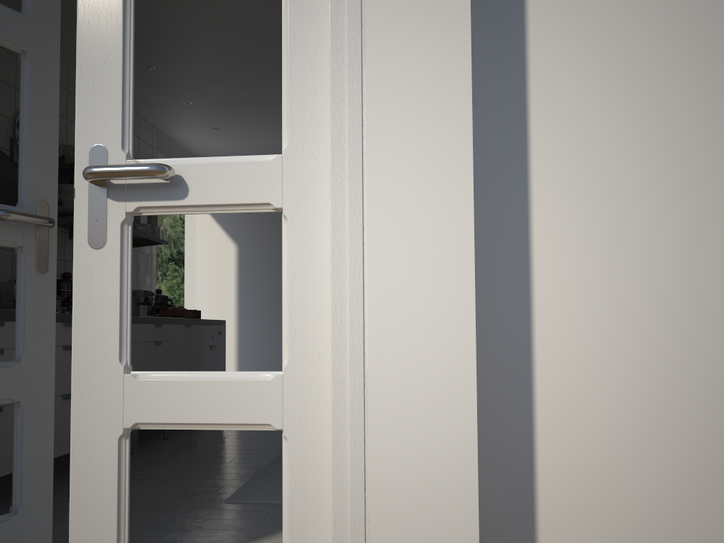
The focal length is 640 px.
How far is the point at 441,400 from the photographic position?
1159mm

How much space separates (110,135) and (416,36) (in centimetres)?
65

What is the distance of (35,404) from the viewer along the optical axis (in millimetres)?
1826

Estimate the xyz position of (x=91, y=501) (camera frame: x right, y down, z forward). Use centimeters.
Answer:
(-55, 47, 127)

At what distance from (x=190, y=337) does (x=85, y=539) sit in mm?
3529

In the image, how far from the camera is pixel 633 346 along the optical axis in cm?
133

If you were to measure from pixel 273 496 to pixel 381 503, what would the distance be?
1.80 meters

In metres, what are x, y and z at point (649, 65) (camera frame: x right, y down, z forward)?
(0.62, -0.44, 1.38)

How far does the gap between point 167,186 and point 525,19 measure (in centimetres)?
85

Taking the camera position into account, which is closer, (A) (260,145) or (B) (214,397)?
(B) (214,397)

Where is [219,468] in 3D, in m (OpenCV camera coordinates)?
(-0.77, 1.07, 3.42)

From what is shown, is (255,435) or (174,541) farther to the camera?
(255,435)

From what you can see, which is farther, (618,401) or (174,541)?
(174,541)

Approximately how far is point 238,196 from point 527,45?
713 mm

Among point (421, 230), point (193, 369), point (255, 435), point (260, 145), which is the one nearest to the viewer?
point (421, 230)

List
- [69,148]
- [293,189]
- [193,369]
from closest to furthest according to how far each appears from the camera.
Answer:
[293,189], [69,148], [193,369]

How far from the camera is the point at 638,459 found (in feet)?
4.30

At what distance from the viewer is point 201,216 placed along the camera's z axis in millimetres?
6710

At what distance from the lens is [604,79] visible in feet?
4.56

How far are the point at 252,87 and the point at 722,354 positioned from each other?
418 cm

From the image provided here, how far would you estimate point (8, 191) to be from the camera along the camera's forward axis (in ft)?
10.7

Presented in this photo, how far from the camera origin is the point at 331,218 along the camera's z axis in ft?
3.98

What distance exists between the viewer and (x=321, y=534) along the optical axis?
1214 mm
